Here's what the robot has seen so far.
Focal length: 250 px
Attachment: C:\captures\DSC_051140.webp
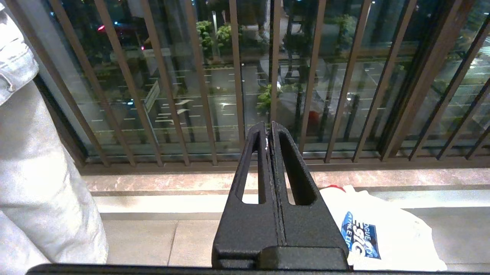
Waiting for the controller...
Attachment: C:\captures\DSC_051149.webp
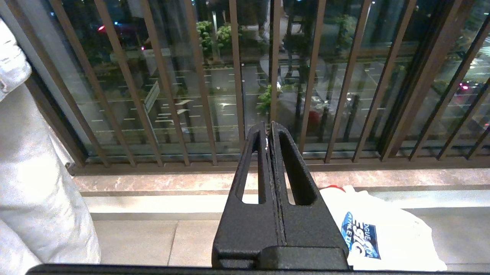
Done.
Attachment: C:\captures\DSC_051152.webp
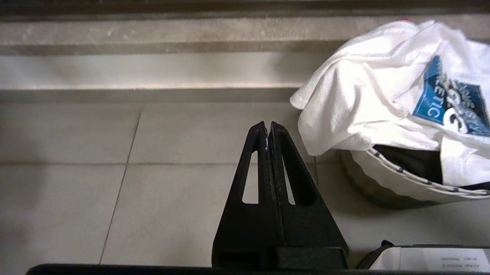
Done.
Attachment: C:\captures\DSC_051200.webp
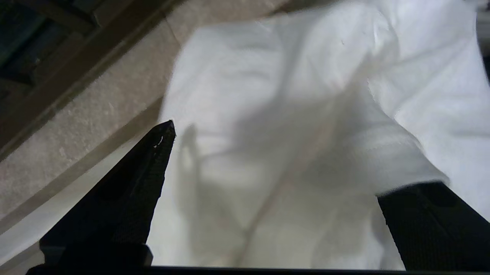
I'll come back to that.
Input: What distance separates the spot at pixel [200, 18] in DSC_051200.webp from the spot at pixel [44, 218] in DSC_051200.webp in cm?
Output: 60.4cm
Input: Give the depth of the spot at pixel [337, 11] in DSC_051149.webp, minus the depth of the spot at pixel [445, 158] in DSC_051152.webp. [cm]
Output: 32.6cm
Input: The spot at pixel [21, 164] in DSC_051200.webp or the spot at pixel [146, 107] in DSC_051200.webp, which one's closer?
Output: The spot at pixel [146, 107] in DSC_051200.webp
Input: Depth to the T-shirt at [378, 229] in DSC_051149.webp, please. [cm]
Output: 88.0cm
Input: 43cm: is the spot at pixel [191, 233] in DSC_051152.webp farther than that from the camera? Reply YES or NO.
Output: YES
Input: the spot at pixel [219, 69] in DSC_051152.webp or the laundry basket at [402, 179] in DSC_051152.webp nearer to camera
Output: The laundry basket at [402, 179] in DSC_051152.webp
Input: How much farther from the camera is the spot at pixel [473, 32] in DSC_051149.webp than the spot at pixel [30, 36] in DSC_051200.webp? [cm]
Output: 46.4cm
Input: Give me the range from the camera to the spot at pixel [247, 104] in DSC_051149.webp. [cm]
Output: 96.1cm
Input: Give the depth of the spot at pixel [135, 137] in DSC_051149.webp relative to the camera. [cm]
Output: 110.4cm
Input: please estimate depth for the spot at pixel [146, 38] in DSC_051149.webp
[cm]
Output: 79.5cm
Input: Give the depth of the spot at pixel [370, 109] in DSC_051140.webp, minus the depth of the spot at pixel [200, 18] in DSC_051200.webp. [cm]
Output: 62.7cm
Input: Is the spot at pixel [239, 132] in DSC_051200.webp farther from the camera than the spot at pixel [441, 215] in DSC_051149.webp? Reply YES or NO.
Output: NO
